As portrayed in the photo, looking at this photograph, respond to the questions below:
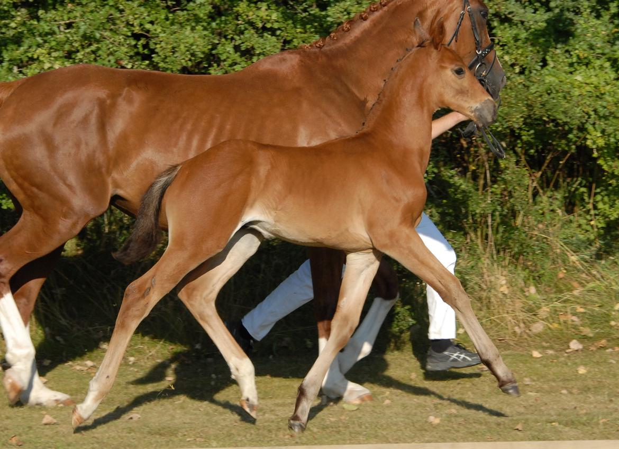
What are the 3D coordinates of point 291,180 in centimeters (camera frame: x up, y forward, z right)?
(22, 823, -9)

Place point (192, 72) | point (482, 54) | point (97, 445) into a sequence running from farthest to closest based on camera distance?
point (192, 72), point (482, 54), point (97, 445)

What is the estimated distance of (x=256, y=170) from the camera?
8148mm

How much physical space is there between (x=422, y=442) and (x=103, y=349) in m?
4.64

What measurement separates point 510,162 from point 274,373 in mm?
3215

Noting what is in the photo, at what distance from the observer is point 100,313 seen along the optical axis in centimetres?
1302

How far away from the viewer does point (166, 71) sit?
1199 cm

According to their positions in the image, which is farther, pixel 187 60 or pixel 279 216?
pixel 187 60

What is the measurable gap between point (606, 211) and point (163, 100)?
198 inches

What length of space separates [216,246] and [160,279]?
1.08 ft

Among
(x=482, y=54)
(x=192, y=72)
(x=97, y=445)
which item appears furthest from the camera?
(x=192, y=72)

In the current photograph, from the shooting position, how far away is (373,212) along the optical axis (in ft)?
27.4

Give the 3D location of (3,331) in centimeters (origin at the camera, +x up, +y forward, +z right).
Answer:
(-62, 948, -177)

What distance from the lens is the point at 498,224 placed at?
13.6m

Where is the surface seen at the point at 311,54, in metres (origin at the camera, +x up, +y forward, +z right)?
(1.05, 10.12, 0.01)

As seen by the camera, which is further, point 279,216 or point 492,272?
point 492,272

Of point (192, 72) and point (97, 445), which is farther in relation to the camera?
point (192, 72)

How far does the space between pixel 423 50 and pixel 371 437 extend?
2.14 m

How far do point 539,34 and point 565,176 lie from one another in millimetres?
1931

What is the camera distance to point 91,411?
27.1ft

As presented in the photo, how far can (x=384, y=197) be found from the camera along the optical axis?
27.4ft

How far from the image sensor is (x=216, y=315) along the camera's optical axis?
8891mm

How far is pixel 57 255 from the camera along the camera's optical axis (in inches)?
409
